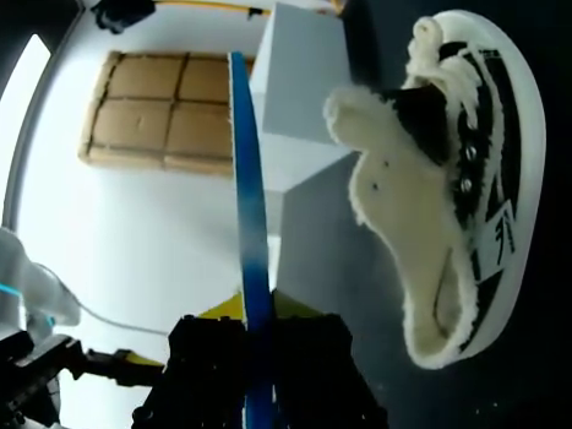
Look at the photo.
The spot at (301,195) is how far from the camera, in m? 0.586 meters
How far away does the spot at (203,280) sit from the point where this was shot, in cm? 145.5 centimeters
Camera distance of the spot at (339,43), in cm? 39.2 centimeters
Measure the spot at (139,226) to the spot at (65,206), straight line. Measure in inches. 22.2 inches
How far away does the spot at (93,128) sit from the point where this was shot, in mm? 1208 millimeters
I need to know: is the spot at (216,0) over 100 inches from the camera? no
